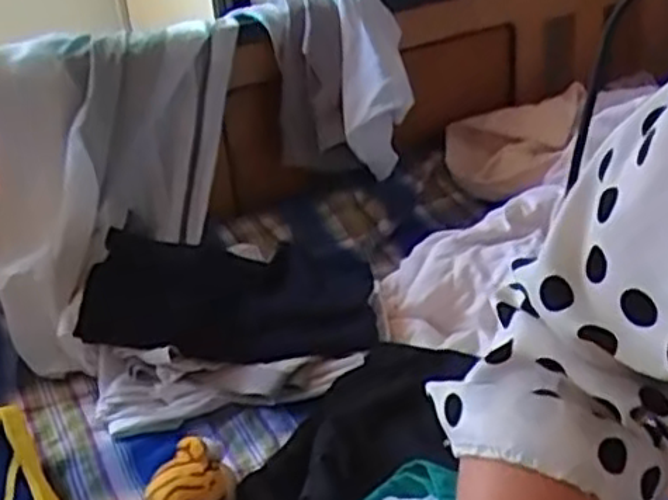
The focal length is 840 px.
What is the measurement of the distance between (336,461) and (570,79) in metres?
0.762

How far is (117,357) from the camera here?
0.765 metres

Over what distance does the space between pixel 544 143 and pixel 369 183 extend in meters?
0.243

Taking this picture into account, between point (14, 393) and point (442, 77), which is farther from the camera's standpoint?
point (442, 77)

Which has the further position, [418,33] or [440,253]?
[418,33]

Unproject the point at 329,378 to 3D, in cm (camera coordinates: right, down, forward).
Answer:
(-0.4, 11.4, 74.4)

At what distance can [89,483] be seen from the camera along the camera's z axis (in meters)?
0.665

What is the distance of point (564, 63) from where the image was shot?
1194 millimetres

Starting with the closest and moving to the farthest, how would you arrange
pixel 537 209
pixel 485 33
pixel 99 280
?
pixel 99 280, pixel 537 209, pixel 485 33

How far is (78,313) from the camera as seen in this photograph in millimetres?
759

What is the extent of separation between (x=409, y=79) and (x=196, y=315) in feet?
1.449

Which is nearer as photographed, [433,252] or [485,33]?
[433,252]

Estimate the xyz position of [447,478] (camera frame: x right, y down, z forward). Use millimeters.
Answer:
(75, 150, 550)

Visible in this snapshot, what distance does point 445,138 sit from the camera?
1102 mm

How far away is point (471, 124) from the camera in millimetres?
1113

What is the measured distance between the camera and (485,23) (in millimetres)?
1153

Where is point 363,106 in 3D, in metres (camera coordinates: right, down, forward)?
(0.033, -0.163, 0.945)

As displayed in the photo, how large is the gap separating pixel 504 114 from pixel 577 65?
169mm

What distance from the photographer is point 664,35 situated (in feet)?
4.054

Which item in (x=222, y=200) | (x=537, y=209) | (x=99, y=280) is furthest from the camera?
(x=222, y=200)

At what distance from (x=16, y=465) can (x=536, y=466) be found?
1.412 ft

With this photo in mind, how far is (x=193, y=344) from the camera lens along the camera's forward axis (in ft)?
2.452

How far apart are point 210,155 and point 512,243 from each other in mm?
351
